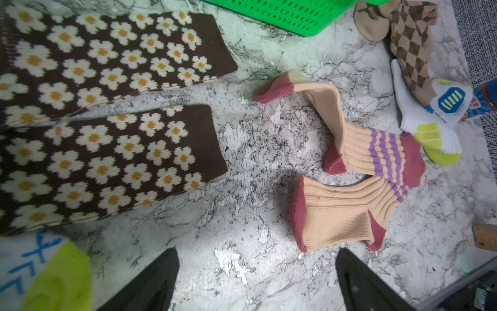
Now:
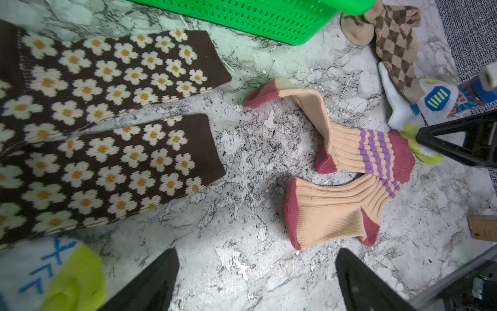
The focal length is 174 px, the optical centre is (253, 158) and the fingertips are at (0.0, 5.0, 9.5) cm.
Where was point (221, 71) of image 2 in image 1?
[226, 60]
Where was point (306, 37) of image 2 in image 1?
[318, 28]
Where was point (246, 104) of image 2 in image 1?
[257, 97]
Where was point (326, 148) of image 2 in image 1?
[338, 147]
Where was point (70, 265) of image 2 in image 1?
[54, 264]
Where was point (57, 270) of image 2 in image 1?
[39, 268]
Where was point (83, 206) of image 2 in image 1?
[71, 200]
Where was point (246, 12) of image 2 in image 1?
out of view
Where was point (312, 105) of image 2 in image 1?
[326, 101]
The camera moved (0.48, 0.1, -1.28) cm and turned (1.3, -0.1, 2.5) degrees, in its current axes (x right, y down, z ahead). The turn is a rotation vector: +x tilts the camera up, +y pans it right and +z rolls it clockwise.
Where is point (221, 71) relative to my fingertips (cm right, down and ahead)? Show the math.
Same point in image 1: (226, 60)
Lens distortion: small
Without the rotation = (226, 60) rotated by (-1.3, 0.1, -2.5) degrees = (223, 66)
Shift in y = 66 - 71 = -5 px, too small to triangulate
Depth ≈ 20.3 cm
Right of the camera ≈ -3.8 cm
Down from the camera ≈ -9.5 cm
From the fingertips = (right, down, depth) - fingertips = (-3.8, -9.5, 20.3) - (0.0, 5.0, 9.5) = (-3.8, -14.5, 10.8) cm
Between the fingers? no
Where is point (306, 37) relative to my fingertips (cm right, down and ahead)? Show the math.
Same point in image 1: (318, 28)
Lens distortion: small
Without the rotation = (318, 28) rotated by (-1.3, 0.1, -2.5) degrees = (312, 31)
Shift in x = 312 - 306 = 6 px, too small to triangulate
Depth ≈ 24.0 cm
Right of the camera ≈ 7.2 cm
Down from the camera ≈ -15.7 cm
From the fingertips = (right, down, depth) - fingertips = (7.2, -15.7, 24.0) - (0.0, 5.0, 9.5) = (7.2, -20.7, 14.5) cm
Between the fingers? no
